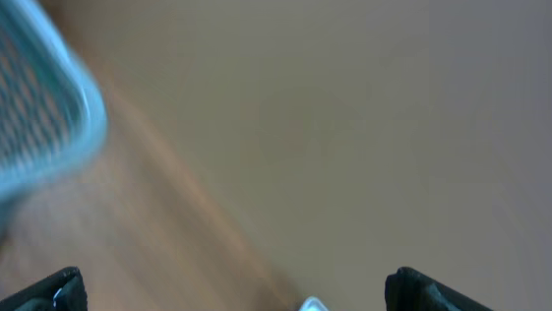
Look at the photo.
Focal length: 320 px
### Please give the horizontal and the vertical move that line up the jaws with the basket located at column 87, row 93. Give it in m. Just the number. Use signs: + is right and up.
(-0.134, 0.012)

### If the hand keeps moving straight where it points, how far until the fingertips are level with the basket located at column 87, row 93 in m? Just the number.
0.209

